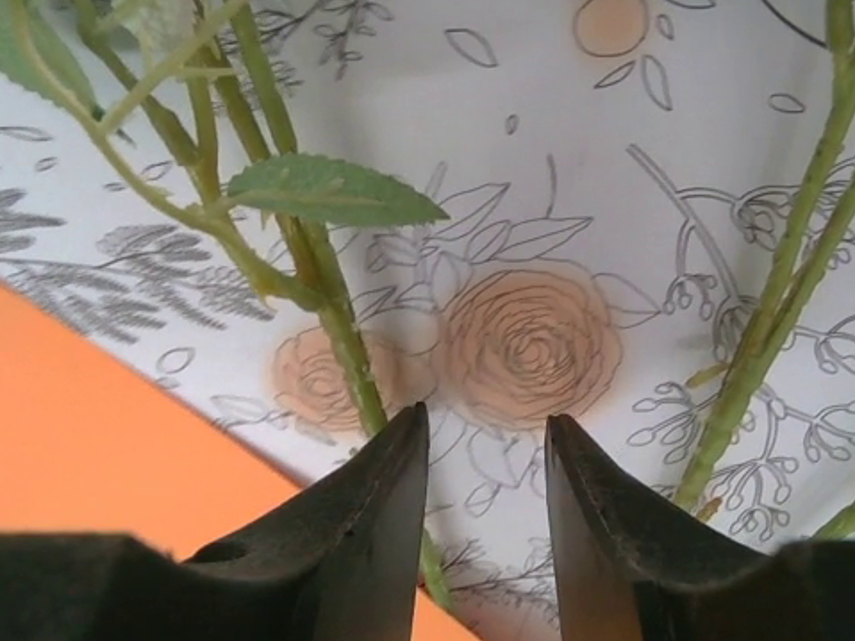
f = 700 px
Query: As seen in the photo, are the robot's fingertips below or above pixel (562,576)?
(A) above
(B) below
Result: (A) above
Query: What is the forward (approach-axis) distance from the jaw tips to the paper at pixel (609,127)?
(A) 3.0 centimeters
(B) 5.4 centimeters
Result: (A) 3.0 centimeters
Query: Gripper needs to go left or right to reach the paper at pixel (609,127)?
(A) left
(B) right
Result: (B) right
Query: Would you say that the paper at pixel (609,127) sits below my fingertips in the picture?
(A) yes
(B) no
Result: (B) no
